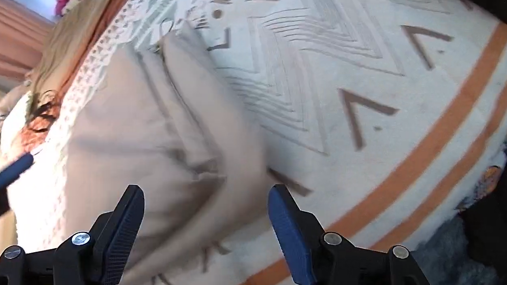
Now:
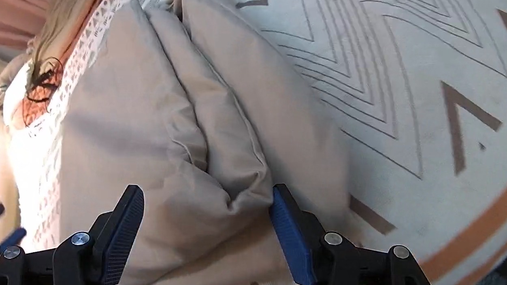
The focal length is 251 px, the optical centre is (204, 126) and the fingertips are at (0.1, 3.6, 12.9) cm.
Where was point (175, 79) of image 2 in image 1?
[159, 103]
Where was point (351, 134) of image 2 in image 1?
[278, 132]
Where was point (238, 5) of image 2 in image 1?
[209, 49]
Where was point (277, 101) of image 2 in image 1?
[222, 115]
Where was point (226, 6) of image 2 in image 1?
[196, 51]
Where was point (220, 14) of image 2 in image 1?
[189, 58]
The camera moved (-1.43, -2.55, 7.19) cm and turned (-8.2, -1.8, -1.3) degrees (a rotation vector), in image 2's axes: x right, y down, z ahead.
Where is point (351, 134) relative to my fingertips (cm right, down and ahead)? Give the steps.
Match in image 1: (278, 132)
Lens distortion: too large to triangulate
Depth: about 11.8 cm
Right of the camera: about 7.9 cm
Down from the camera: about 0.4 cm
From the fingertips = (right, down, depth) - fingertips = (7.9, 0.4, 11.8) - (0.1, 3.6, 12.9) = (7.8, -3.2, -1.1) cm
If I closed now, would that point be between the fingertips? no
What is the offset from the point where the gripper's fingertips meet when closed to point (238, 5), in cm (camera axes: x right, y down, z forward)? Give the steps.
Match in image 1: (209, 49)
Lens distortion: too large to triangulate
Depth: about 21.4 cm
Right of the camera: about 3.2 cm
Down from the camera: about -11.4 cm
From the fingertips = (right, down, depth) - fingertips = (3.2, -11.4, 21.4) - (0.1, 3.6, 12.9) = (3.1, -15.0, 8.5) cm
If I closed now, would that point be between the fingertips? no
